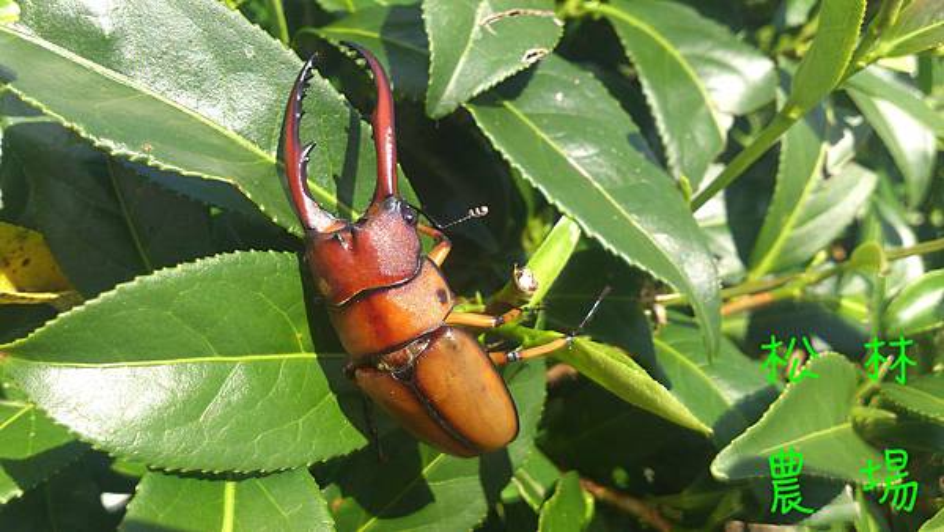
Looking through the camera, the point at (458, 436) is about 18.5 cm away.
The camera sees the sunlit leaf at (600, 177) at a depth of 20.4 cm.
The point at (669, 336) sits 23.1 cm from the camera.
From the look of it, the point at (386, 25) is 20.5 cm from the camera.
The camera depth at the point at (932, 443) is 20.9 cm.
